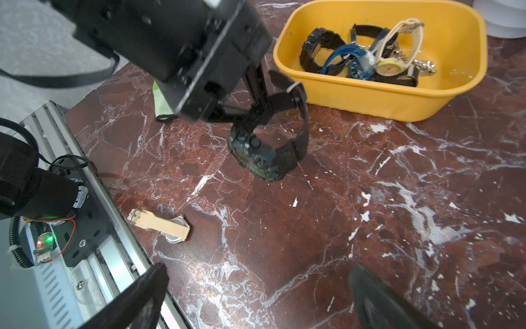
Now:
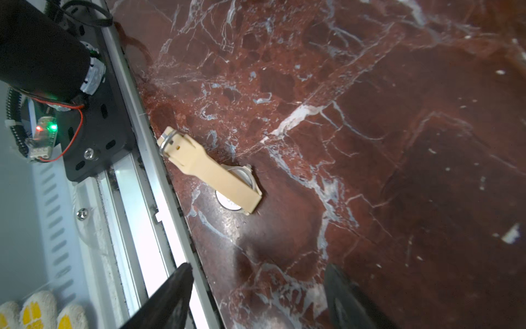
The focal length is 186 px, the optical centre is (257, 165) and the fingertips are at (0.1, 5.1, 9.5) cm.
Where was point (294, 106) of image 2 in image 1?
[200, 177]
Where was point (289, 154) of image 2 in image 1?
[201, 202]
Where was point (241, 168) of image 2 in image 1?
[177, 217]
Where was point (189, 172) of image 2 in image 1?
[146, 227]
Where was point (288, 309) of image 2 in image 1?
[214, 282]
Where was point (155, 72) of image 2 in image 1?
[121, 182]
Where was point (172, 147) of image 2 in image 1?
[136, 218]
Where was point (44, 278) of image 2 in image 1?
out of view
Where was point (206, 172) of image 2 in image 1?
[156, 224]
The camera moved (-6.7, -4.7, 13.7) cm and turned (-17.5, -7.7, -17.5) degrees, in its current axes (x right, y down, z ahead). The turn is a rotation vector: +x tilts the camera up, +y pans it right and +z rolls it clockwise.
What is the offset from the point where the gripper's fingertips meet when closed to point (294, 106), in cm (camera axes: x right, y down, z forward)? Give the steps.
In image 1: (200, 177)
Lens distortion: small
Corrected for the turn = (200, 177) rotated by (17.5, 7.7, 17.5) degrees = (232, 106)
Disparity in x = 232 - 294 = -62 px
Pixels from centre = 232 - 257 = -25 px
Depth = (focal length * move right - pixels from centre * move ahead) / disparity = (186 * (-6.7) - (-25) * 13.7) / (-62) = (-1246.2 - (-342.5)) / (-62) = -903.7 / (-62) = 14.6 cm
Right of the camera ~ 3.0 cm
Down from the camera ~ -4.3 cm
From the fingertips = (right, down, depth) - fingertips = (3.0, -4.3, 14.6) - (0.1, 5.1, 9.5) = (2.9, -9.4, 5.1) cm
Between the fingers? no
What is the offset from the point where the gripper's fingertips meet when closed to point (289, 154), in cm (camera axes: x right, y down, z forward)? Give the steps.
In image 1: (201, 202)
Lens distortion: small
Corrected for the turn = (201, 202) rotated by (17.5, 7.7, 17.5) degrees = (228, 131)
Disparity in x = 228 - 289 = -61 px
Pixels from centre = 228 - 257 = -29 px
Depth = (focal length * move right - pixels from centre * move ahead) / disparity = (186 * (-6.7) - (-29) * 13.7) / (-61) = (-1246.2 - (-397.3)) / (-61) = -848.9 / (-61) = 13.9 cm
Right of the camera = (x - centre x) * depth / focal length = (289 - 257) * 13.9 / 186 = 2.4 cm
Down from the camera = (y - centre y) * depth / focal length = (154 - 165) * 13.9 / 186 = -0.8 cm
From the fingertips = (right, down, depth) - fingertips = (2.4, -0.8, 13.9) - (0.1, 5.1, 9.5) = (2.3, -5.9, 4.4) cm
Between the fingers? no
